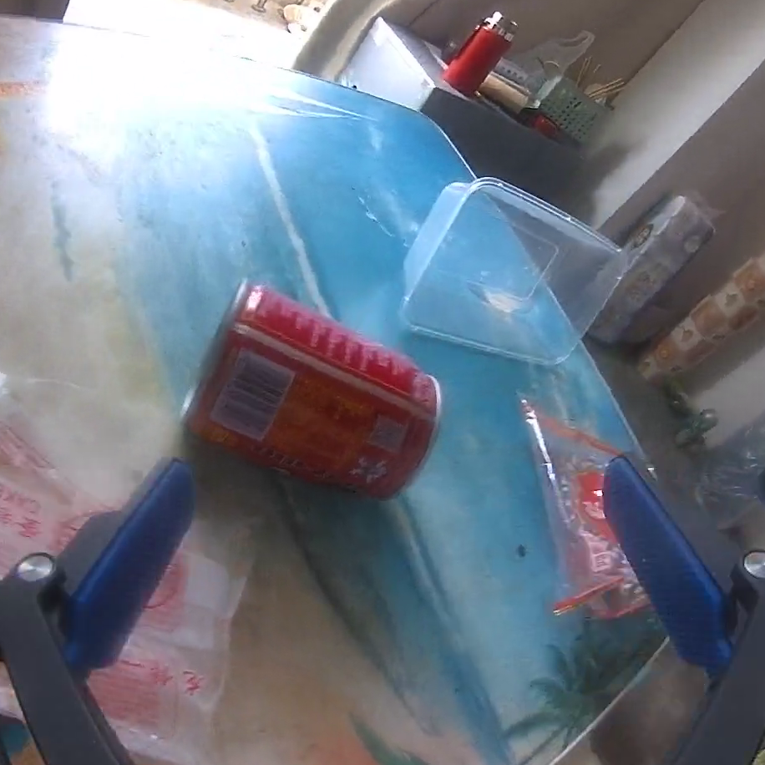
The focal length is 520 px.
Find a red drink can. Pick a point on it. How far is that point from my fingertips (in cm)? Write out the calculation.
Where the fingertips would meet: at (400, 453), depth ≈ 13.1 cm
Red drink can: at (313, 403), depth ≈ 18.9 cm
Ahead = object depth − fingertip depth = 18.9 − 13.1 = 5.8 cm
Right of the fingertips ≈ -3.3 cm
Down from the fingertips ≈ -0.3 cm
Distance = √(ahead² + right² + down²) = √(5.8² + (-3.3)² + (-0.3)²) = 6.7 cm
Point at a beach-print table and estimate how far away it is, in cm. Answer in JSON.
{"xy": [79, 224], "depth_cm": 23.5}
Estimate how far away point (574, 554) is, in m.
0.248
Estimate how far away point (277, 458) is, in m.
0.194
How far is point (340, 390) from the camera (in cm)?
19.1
